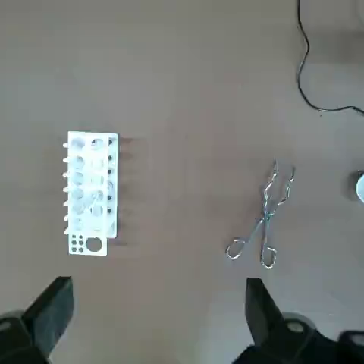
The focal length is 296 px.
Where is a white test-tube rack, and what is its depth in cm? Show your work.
Location: (91, 193)
Endpoints: (90, 133), (90, 254)
Span in pixels = 254 − 133 = 121 px
True span ≈ 22.2 cm
Depth = focal length × true span / span in pixels = 296 × 22.2 / 121 = 54.3 cm
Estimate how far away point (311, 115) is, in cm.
58.9
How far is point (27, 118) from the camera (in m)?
0.585
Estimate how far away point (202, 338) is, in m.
0.687
